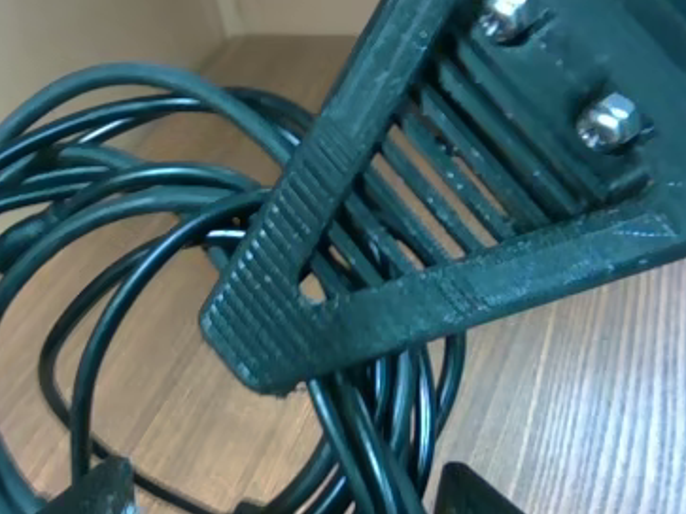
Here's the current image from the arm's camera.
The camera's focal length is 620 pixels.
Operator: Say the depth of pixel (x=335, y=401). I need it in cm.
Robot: 9.5
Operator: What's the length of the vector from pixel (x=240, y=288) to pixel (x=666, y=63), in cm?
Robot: 6.6
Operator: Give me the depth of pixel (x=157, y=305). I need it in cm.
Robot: 55.8
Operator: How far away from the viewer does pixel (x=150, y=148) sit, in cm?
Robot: 73.9
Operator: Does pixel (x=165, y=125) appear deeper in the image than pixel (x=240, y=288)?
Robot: yes
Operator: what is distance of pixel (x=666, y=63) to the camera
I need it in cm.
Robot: 8.6
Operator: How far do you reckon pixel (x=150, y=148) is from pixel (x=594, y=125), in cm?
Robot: 71.4
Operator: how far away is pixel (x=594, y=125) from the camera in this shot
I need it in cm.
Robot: 8.9
